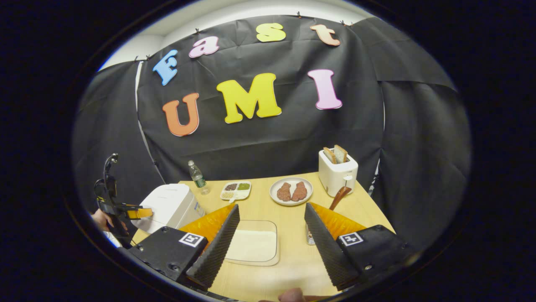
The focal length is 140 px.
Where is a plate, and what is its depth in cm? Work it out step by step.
Pixel: (293, 180)
Edge pixels: (269, 191), (312, 191)
Size in pixels = 312 - 269 = 43 px
Real size ≈ 20.3 cm
Depth = focal length · real size / size in pixels = 140 · 20.3 / 43 = 66.1 cm
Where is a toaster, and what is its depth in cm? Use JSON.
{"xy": [337, 175], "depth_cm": 46.5}
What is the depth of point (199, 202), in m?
0.61
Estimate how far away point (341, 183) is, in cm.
46.9
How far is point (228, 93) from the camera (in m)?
0.72
